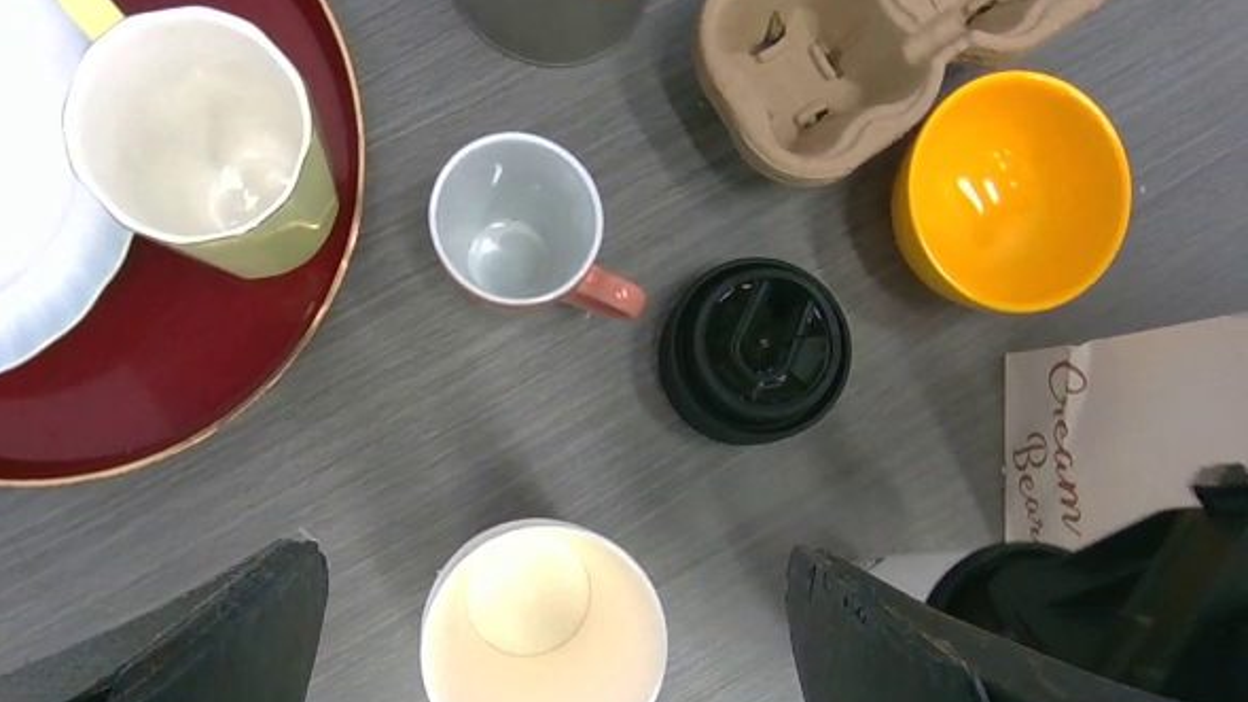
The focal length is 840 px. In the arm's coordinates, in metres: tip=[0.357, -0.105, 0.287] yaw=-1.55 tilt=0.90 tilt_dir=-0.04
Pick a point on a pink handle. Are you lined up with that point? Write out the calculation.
Pink handle: at (611, 293)
Spot straight below the gripper: (521, 516)
Error right in the picture: about 0.039 m
Error up in the picture: about 0.092 m
Picture right, in the arm's axes = (cos(yaw), sin(yaw)) = (cos(-1.55), sin(-1.55)) = (0.021, -1.000)
Picture up, in the arm's axes = (-sin(yaw), cos(yaw)) = (1.000, 0.021)
Move = error right * picture right + error up * picture up = 0.039 * (0.021, -1.000) + 0.092 * (1.000, 0.021) = (0.093, -0.037) m
New position = tip + move = (0.357, -0.105) + (0.093, -0.037) = (0.450, -0.142) m
Length of the move = sqrt(0.093^2 + (-0.037)^2) = 0.100 m
Lined up (within 0.02 m)? 0.100 >= 0.02, so no
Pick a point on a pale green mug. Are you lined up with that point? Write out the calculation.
Pale green mug: at (208, 132)
Spot straight below the gripper: (521, 516)
Error right in the picture: about -0.132 m
Error up in the picture: about 0.160 m
Picture right, in the arm's axes = (cos(yaw), sin(yaw)) = (cos(-1.55), sin(-1.55)) = (0.021, -1.000)
Picture up, in the arm's axes = (-sin(yaw), cos(yaw)) = (1.000, 0.021)
Move = error right * picture right + error up * picture up = -0.132 * (0.021, -1.000) + 0.160 * (1.000, 0.021) = (0.157, 0.135) m
New position = tip + move = (0.357, -0.105) + (0.157, 0.135) = (0.514, 0.030) m
Length of the move = sqrt(0.157^2 + 0.135^2) = 0.207 m
Lined up (within 0.02 m)? 0.207 >= 0.02, so no
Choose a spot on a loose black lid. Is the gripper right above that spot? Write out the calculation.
Loose black lid: at (755, 348)
Spot straight below the gripper: (521, 516)
Error right in the picture: about 0.113 m
Error up in the picture: about 0.075 m
Picture right, in the arm's axes = (cos(yaw), sin(yaw)) = (cos(-1.55), sin(-1.55)) = (0.021, -1.000)
Picture up, in the arm's axes = (-sin(yaw), cos(yaw)) = (1.000, 0.021)
Move = error right * picture right + error up * picture up = 0.113 * (0.021, -1.000) + 0.075 * (1.000, 0.021) = (0.077, -0.111) m
New position = tip + move = (0.357, -0.105) + (0.077, -0.111) = (0.434, -0.216) m
Length of the move = sqrt(0.077^2 + (-0.111)^2) = 0.135 m
Lined up (within 0.02 m)? 0.135 >= 0.02, so no
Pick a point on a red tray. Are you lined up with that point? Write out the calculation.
Red tray: at (168, 382)
Spot straight below the gripper: (521, 516)
Error right in the picture: about -0.165 m
Error up in the picture: about 0.058 m
Picture right, in the arm's axes = (cos(yaw), sin(yaw)) = (cos(-1.55), sin(-1.55)) = (0.021, -1.000)
Picture up, in the arm's axes = (-sin(yaw), cos(yaw)) = (1.000, 0.021)
Move = error right * picture right + error up * picture up = -0.165 * (0.021, -1.000) + 0.058 * (1.000, 0.021) = (0.055, 0.166) m
New position = tip + move = (0.357, -0.105) + (0.055, 0.166) = (0.412, 0.061) m
Length of the move = sqrt(0.055^2 + 0.166^2) = 0.175 m
Lined up (within 0.02 m)? 0.175 >= 0.02, so no
